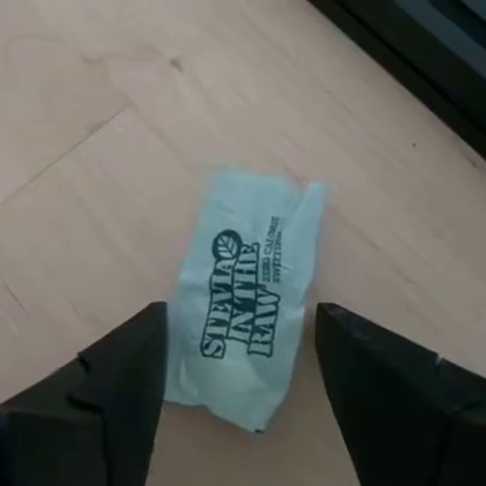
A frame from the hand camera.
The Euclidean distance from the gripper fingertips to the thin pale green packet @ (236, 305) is 0.9 cm.
